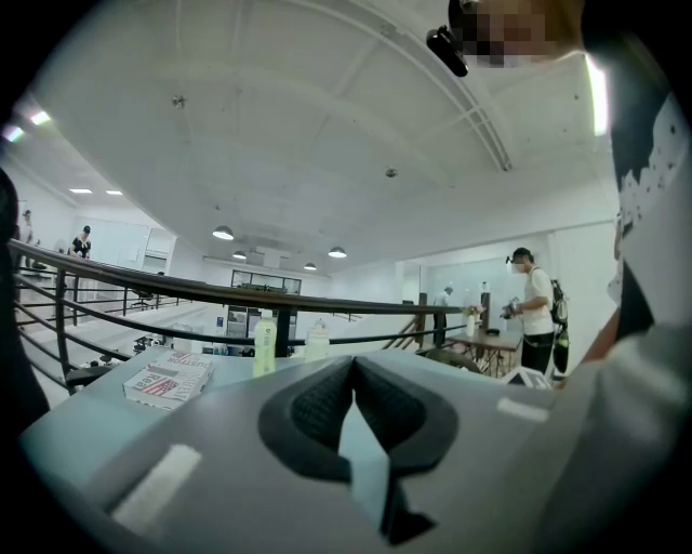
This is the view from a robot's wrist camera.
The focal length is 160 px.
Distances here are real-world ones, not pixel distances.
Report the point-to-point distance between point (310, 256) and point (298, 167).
4.00 m
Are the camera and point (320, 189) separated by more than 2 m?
yes
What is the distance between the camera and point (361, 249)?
5.57 m
